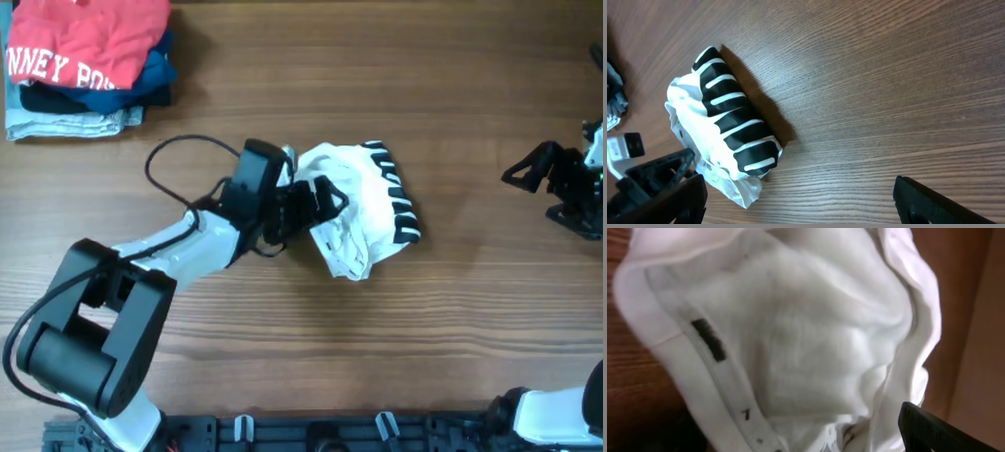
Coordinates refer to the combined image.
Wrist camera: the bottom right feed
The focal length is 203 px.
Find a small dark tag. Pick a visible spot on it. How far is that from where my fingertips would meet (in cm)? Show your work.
Where the fingertips would meet: pixel (805, 412), depth ≈ 9.5 cm
Small dark tag: pixel (708, 340), depth ≈ 8.4 cm
Ahead = object depth − fingertip depth = 8.4 − 9.5 = -1.1 cm
Right of the fingertips ≈ -4.0 cm
Down from the fingertips ≈ -3.4 cm
Straight-line distance = √(ahead² + right² + down²) = √((-1.1)² + (-4.0)² + (-3.4)²) = 5.4 cm
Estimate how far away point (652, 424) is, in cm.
8.4
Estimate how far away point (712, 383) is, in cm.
8.4
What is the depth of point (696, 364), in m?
0.08
